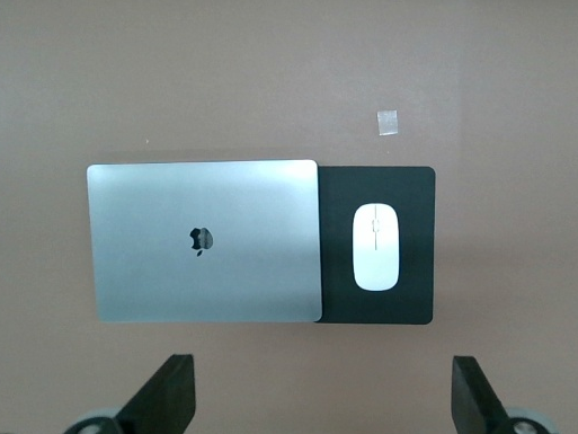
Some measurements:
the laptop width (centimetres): 20.7
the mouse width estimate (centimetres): 5.8
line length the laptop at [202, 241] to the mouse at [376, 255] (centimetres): 22.6
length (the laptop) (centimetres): 29.8
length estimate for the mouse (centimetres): 11.4
